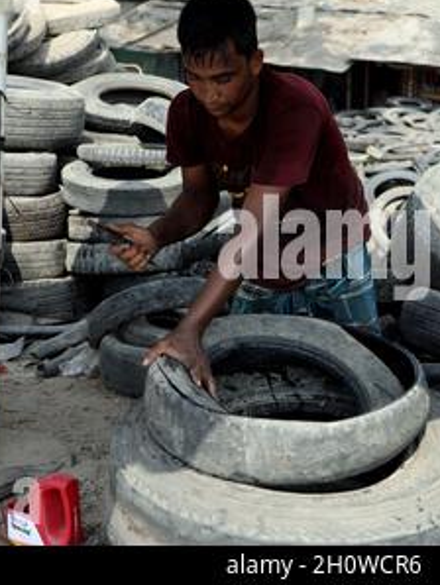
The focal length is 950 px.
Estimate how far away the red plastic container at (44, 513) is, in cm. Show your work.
Edge pixels: (6, 509), (80, 509)
Real size ≈ 24.2 cm
Size in pixels = 80 − 6 = 74 px
Depth = focal length × real size / size in pixels = 950 × 24.2 / 74 = 310.7 cm
